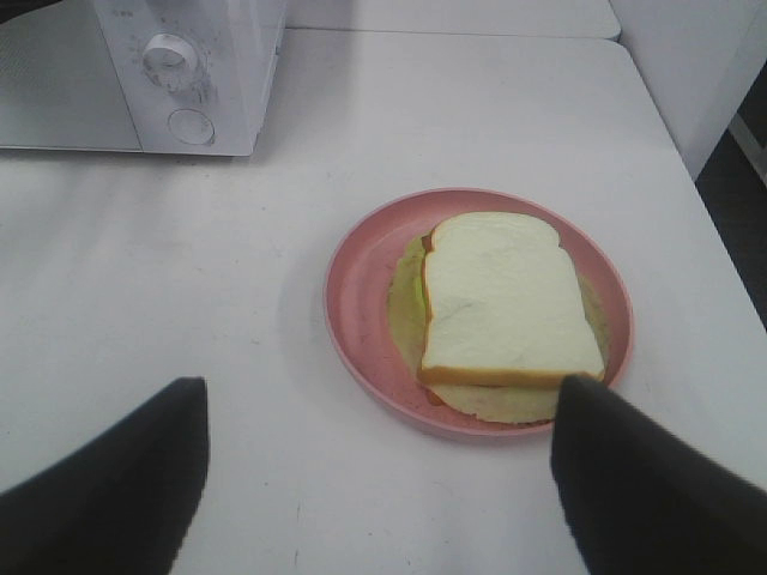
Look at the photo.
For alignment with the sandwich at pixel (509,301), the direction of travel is right.
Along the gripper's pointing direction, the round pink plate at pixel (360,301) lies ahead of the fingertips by 29 cm.
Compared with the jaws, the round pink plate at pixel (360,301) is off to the left.
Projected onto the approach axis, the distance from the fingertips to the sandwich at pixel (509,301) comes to 24 cm.
